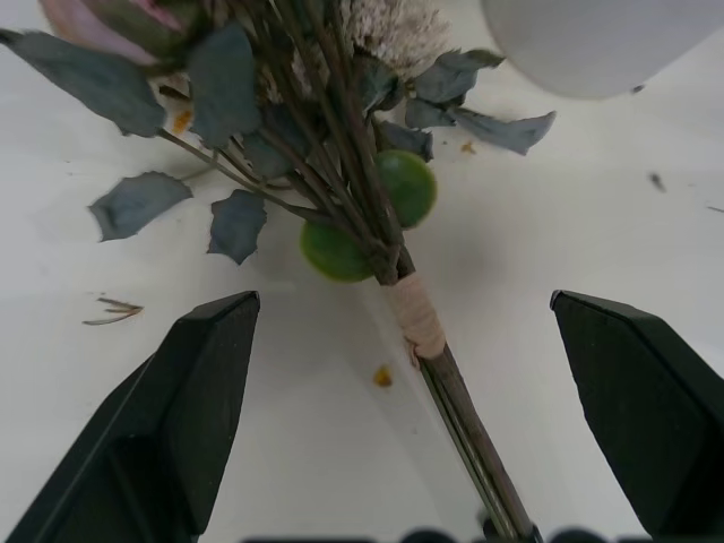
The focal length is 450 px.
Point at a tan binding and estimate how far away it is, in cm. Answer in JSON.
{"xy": [417, 317], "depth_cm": 13.2}
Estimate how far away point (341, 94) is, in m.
0.127
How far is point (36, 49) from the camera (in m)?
0.110
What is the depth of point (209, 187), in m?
0.153
